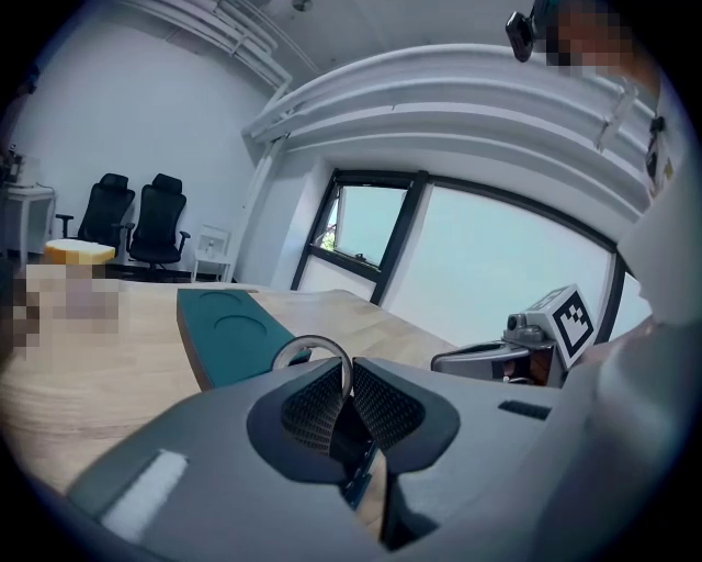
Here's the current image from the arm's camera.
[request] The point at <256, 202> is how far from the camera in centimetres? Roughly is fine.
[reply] Around 193 cm.
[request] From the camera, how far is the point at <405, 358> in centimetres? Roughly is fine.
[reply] The camera is 46 cm from the point at <405, 358>.
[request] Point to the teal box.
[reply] <237, 335>
